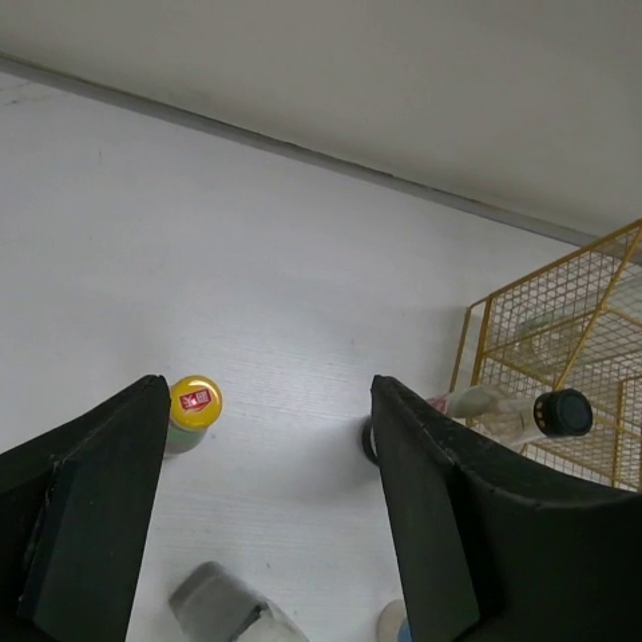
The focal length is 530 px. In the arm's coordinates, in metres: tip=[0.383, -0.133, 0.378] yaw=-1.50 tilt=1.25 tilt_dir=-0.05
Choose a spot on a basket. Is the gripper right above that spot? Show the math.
Basket: pixel (611, 321)
Going straight down, the gripper lands at: (151, 471)
Error right in the image ≈ 0.381 m
Error up in the image ≈ 0.127 m
Image right, in the arm's axes = (cos(yaw), sin(yaw)) = (cos(-1.50), sin(-1.50)) = (0.071, -0.997)
Image up, in the arm's axes = (-sin(yaw), cos(yaw)) = (0.997, 0.071)
Move = error right × image right + error up × image up = 0.381 × (0.071, -0.997) + 0.127 × (0.997, 0.071) = (0.154, -0.371) m
New position = tip + move = (0.383, -0.133) + (0.154, -0.371) = (0.537, -0.504) m
Length of the move = √(0.154² + (-0.371)²) = 0.402 m
Lined up (within 0.02 m)? 0.402 ≥ 0.02, so no
